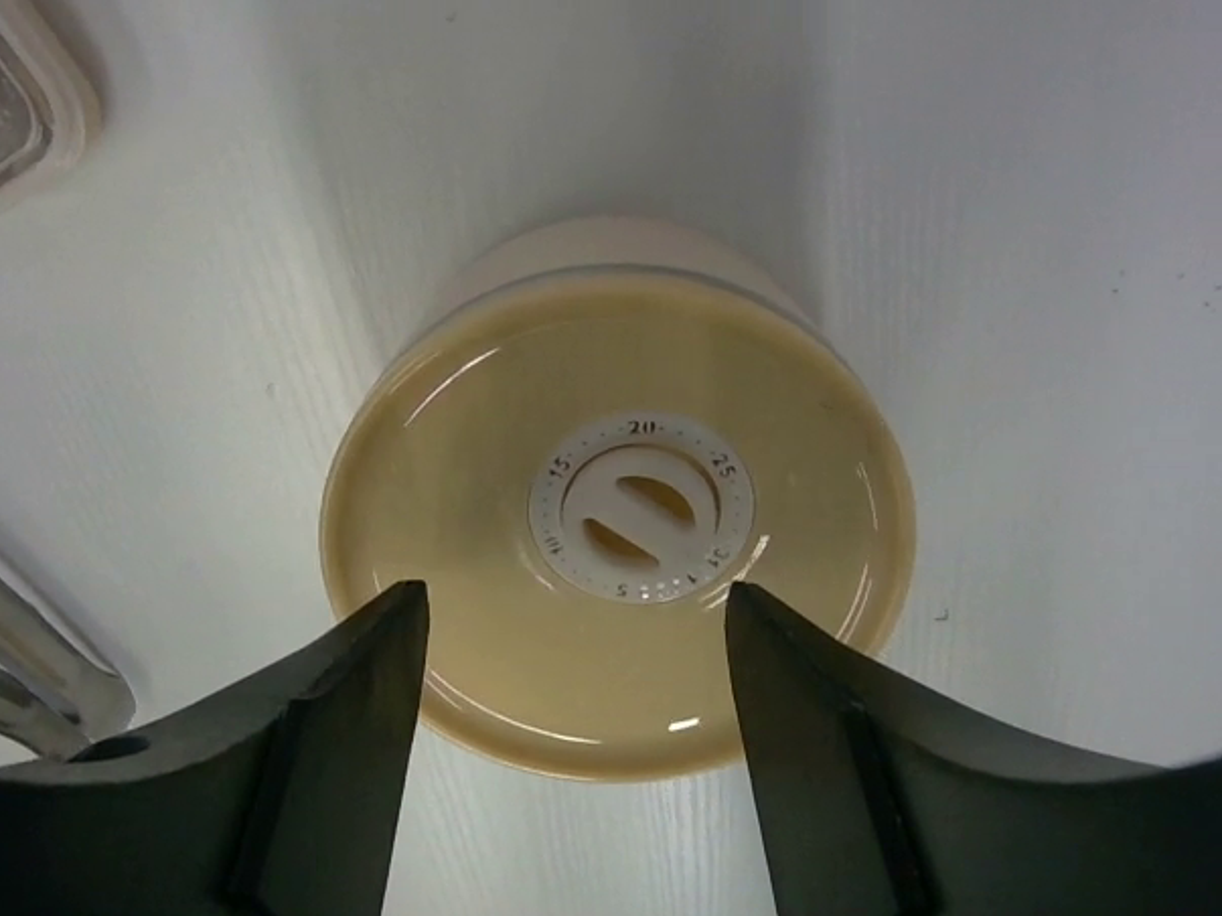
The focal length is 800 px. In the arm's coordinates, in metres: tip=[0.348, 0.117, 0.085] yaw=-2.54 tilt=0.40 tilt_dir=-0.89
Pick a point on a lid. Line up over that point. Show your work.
Lid: pixel (11, 106)
Spot straight below the gripper: (576, 573)
Gap right in the image ≈ -0.116 m
Gap up in the image ≈ 0.083 m
Image right, in the arm's axes = (cos(yaw), sin(yaw)) = (cos(-2.54), sin(-2.54)) = (-0.824, -0.566)
Image up, in the arm's axes = (-sin(yaw), cos(yaw)) = (0.566, -0.824)
Move = gap right · image right + gap up · image up = -0.116 · (-0.824, -0.566) + 0.083 · (0.566, -0.824) = (0.143, -0.003) m
Goal = tip + move = (0.348, 0.117) + (0.143, -0.003) = (0.491, 0.114) m
Length of the move = √(0.143² + (-0.003)²) = 0.143 m
Already lined up (within 0.02 m)? 0.143 ≥ 0.02, so no
